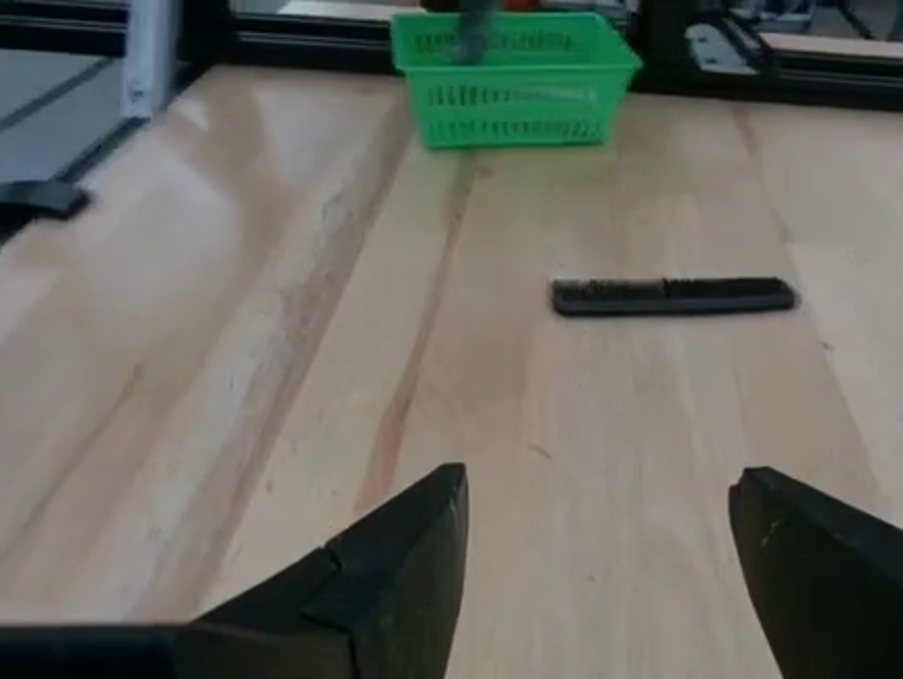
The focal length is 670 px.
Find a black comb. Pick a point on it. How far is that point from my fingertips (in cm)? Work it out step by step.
Where the fingertips would meet: at (601, 491), depth ≈ 10.9 cm
Black comb: at (596, 298), depth ≈ 33.2 cm
Ahead = object depth − fingertip depth = 33.2 − 10.9 = 22.3 cm
Right of the fingertips ≈ 1.9 cm
Down from the fingertips ≈ -5.8 cm
Distance = √(ahead² + right² + down²) = √(22.3² + 1.9² + (-5.8)²) = 23.1 cm
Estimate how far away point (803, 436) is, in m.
0.28
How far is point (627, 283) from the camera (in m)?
0.34
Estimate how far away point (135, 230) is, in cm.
36.3
